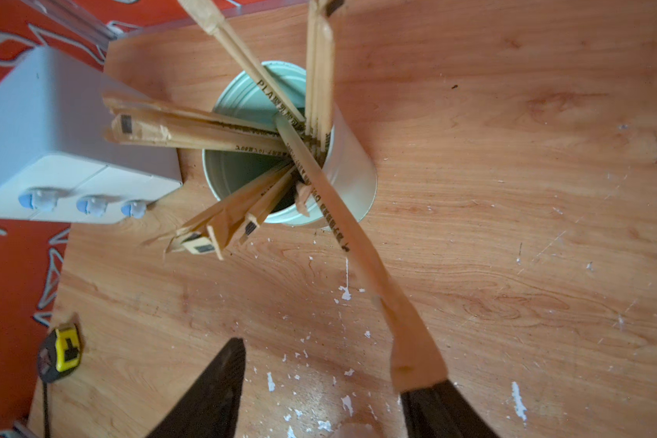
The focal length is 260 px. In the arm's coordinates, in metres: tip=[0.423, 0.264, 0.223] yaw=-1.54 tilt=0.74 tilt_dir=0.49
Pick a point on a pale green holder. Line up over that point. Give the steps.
Pale green holder: at (352, 177)
Spot straight below the gripper: (394, 288)
Gap right in the image ≈ -0.017 m
Gap up in the image ≈ 0.091 m
Image right, in the arm's axes = (cos(yaw), sin(yaw)) = (cos(-1.54), sin(-1.54)) = (0.031, -1.000)
Image up, in the arm's axes = (-sin(yaw), cos(yaw)) = (1.000, 0.031)
Move = gap right × image right + gap up × image up = -0.017 × (0.031, -1.000) + 0.091 × (1.000, 0.031) = (0.090, 0.020) m
New position = tip + move = (0.423, 0.264) + (0.090, 0.020) = (0.513, 0.284) m
Distance to move = √(0.090² + 0.020²) = 0.092 m
Already lined up (within 0.02 m)? 0.092 ≥ 0.02, so no
